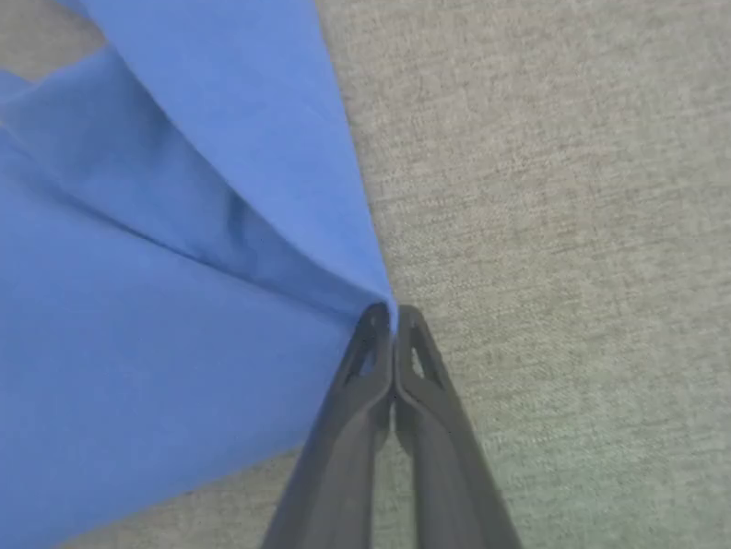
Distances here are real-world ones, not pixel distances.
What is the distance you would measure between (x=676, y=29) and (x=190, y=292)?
0.134 metres

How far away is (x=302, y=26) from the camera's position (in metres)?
0.116

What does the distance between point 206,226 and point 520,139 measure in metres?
0.081

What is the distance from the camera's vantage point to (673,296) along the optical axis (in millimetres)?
99

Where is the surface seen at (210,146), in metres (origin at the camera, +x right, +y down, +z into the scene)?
(-0.038, -0.032, 0.115)

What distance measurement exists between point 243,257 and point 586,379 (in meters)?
0.086

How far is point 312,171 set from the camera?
0.111 m

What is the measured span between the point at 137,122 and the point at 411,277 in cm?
8.5

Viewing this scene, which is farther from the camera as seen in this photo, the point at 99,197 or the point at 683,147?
the point at 99,197

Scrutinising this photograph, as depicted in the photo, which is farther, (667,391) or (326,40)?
(326,40)

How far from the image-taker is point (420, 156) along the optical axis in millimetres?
110

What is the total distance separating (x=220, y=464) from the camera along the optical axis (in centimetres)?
11.5

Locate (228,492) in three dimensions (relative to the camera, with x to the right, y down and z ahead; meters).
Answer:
(-0.034, 0.054, 0.114)

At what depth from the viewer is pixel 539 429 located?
0.331 ft

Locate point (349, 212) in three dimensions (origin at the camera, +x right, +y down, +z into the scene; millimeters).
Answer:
(-4, -15, 109)

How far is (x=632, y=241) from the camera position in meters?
0.101

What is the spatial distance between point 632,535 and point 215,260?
0.116m

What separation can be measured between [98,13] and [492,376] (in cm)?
14.0

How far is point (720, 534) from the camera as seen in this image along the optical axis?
0.094 meters

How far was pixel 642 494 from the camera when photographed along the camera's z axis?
0.097 meters
